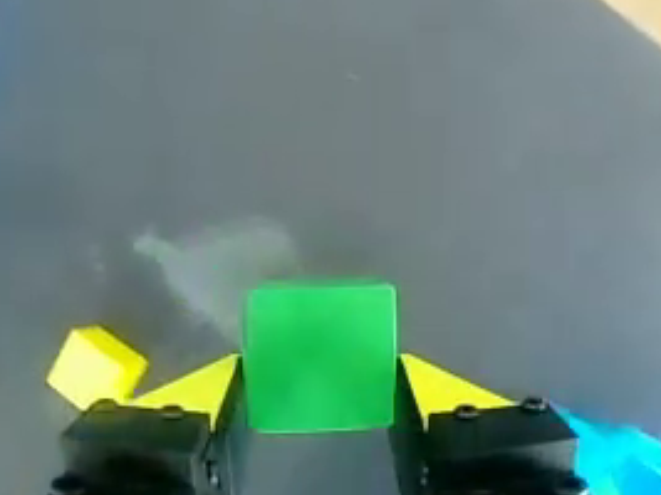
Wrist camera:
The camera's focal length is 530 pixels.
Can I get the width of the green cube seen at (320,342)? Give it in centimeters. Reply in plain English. For the green cube seen at (320,342), the width is 2.9 cm.
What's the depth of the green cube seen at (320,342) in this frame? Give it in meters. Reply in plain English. The camera sees the green cube seen at (320,342) at a depth of 0.092 m.
